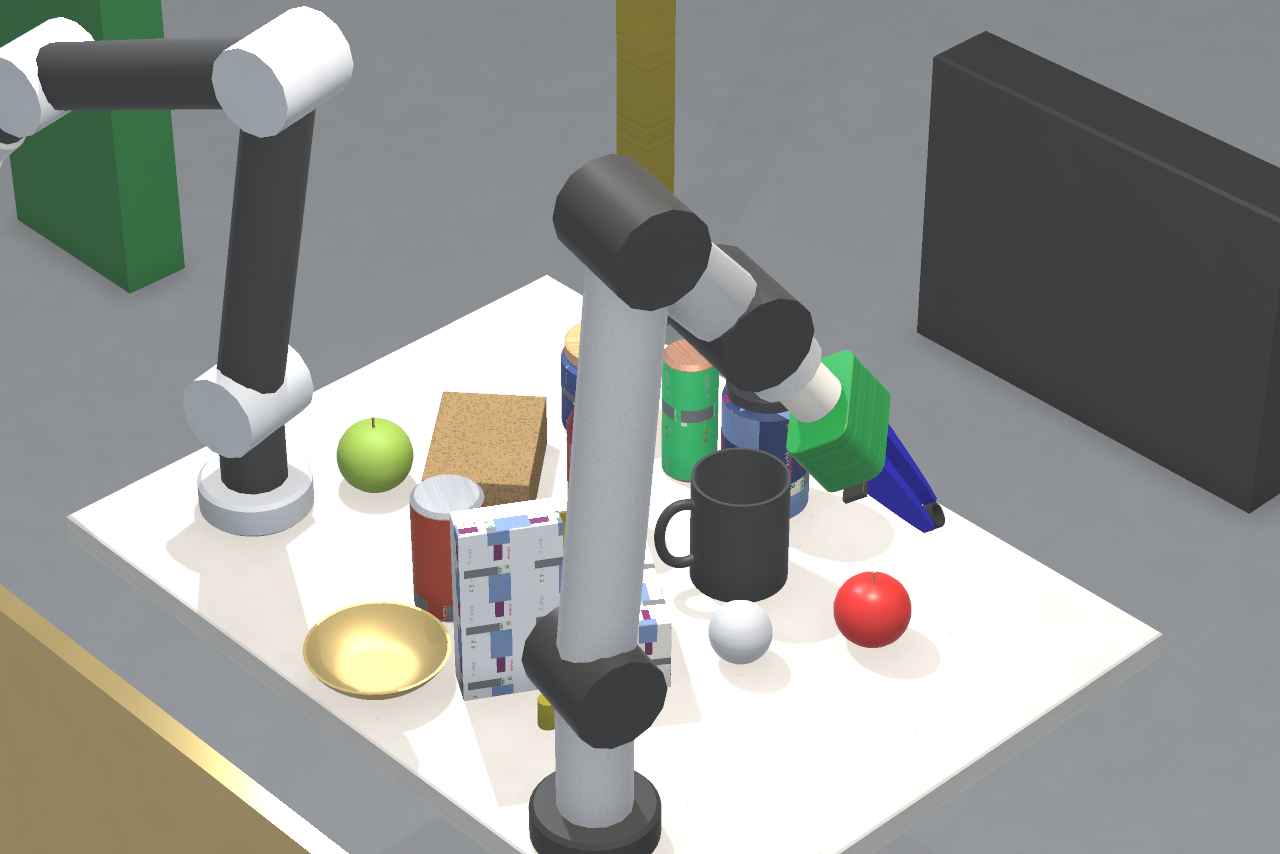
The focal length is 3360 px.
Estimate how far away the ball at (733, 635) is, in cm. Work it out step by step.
Physical size ~ 5.5 cm
Endpoints: (714, 649), (766, 614)
Apparent size = sqrt((766 - 714)**2 + (649 - 614)**2) = 63 px
Depth = focal length * physical size / apparent size = 3360 * 5.5 / 63 = 293.3 cm
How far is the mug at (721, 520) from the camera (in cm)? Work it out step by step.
Physical size ~ 13.7 cm
Endpoints: (719, 600), (724, 449)
Apparent size = sqrt((724 - 719)**2 + (600 - 449)**2) = 151 px
Depth = focal length * physical size / apparent size = 3360 * 13.7 / 151 = 304.8 cm
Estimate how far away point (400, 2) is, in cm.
525.7
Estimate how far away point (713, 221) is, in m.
4.730
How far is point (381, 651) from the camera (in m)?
2.973
